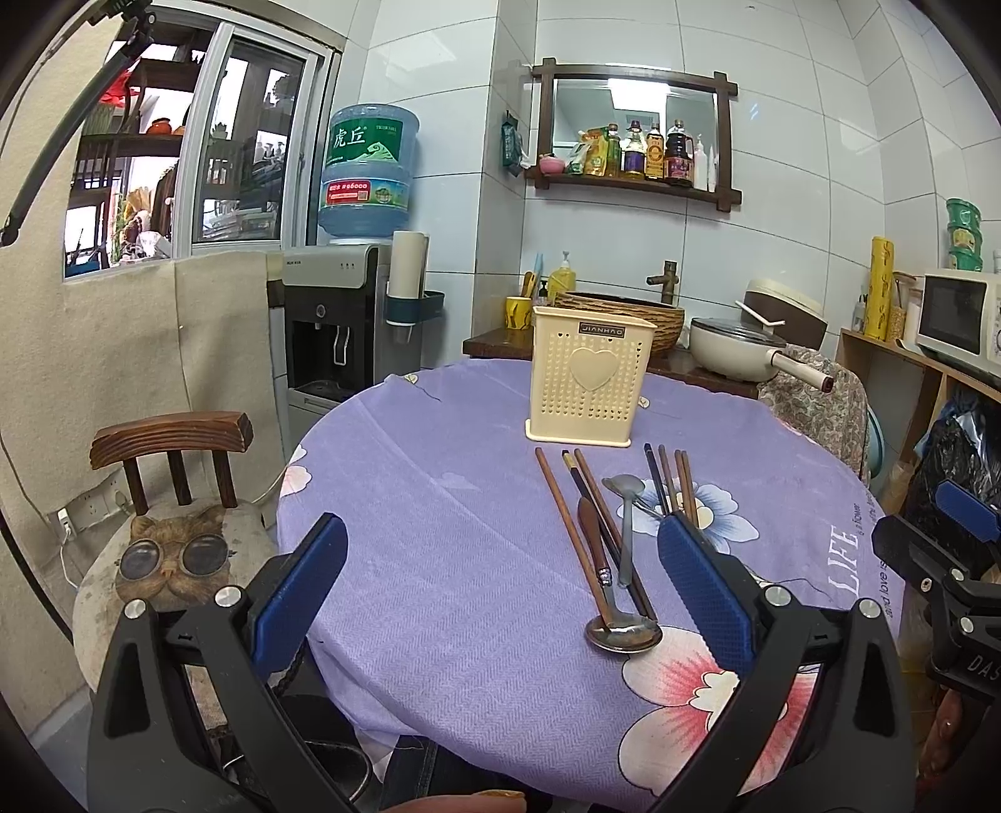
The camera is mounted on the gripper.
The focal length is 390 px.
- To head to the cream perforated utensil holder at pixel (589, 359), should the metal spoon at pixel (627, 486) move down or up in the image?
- up
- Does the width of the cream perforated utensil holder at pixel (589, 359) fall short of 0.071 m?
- no
